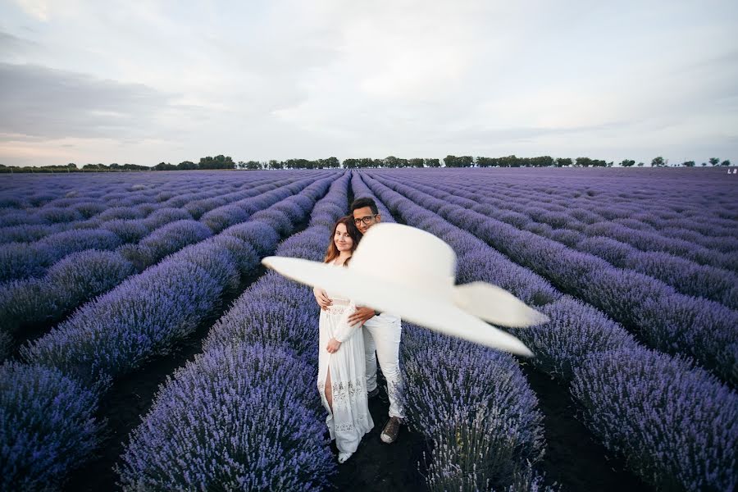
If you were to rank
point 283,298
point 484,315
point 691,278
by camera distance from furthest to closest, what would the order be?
point 691,278 > point 283,298 > point 484,315

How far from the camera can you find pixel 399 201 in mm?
11414

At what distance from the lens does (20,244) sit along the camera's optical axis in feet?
14.5

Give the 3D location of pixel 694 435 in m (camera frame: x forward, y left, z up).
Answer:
(1.44, -1.54, -0.90)

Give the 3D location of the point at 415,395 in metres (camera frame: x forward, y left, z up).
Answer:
(1.97, -0.30, -0.97)

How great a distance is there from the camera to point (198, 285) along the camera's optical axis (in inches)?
134

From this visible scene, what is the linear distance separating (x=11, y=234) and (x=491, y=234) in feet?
30.0

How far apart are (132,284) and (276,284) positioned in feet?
4.75

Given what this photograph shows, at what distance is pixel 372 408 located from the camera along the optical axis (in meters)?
2.33

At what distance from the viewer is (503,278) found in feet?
11.5

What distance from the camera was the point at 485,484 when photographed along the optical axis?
1418 millimetres

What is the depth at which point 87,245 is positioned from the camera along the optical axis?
5160 millimetres

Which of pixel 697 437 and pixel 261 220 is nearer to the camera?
pixel 697 437

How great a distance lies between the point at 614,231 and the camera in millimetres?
6387

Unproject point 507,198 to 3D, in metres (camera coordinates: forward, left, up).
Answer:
(12.52, -5.73, 1.98)

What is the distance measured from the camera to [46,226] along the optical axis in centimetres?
632

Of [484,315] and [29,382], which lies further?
[29,382]

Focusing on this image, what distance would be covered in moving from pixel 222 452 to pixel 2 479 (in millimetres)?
892

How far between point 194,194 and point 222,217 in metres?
5.24

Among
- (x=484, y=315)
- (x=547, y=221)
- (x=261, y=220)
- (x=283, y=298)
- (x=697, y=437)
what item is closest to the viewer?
(x=484, y=315)

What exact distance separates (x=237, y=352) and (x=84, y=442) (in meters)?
0.90

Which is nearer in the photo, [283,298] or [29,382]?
[29,382]

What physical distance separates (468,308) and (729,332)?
9.39ft
